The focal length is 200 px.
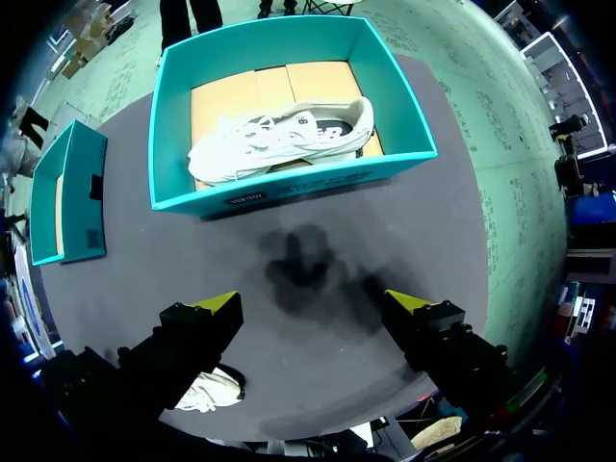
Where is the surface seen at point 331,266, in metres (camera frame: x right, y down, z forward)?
(0.033, 0.076, 0.345)

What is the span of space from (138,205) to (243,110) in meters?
0.288

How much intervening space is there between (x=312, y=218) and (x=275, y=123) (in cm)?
16.6

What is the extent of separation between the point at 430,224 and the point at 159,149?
48.8 cm

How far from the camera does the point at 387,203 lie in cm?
36.2

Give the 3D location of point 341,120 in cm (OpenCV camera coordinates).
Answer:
(4.6, -16.3, 29.8)

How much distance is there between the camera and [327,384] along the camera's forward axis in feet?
1.091

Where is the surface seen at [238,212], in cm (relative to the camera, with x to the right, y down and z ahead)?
(-12.6, -1.7, 33.0)

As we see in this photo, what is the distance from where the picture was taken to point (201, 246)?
32.0 centimetres

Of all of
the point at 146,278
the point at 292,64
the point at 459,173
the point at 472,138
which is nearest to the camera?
the point at 146,278

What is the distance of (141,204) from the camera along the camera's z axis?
30.5 cm

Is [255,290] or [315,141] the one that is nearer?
[315,141]

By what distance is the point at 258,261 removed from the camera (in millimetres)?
331

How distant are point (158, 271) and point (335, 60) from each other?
1.903 feet

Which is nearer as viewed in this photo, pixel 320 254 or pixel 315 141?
pixel 315 141

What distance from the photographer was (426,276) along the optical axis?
0.368 metres

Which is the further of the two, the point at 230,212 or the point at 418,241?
the point at 418,241

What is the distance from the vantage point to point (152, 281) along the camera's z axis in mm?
303

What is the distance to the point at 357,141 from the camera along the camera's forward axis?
25.8 centimetres

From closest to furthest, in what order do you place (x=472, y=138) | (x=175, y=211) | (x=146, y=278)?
(x=175, y=211) < (x=146, y=278) < (x=472, y=138)

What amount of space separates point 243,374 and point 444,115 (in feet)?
2.507

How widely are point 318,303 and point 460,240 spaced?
35.3 centimetres

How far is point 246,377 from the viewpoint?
0.315 m
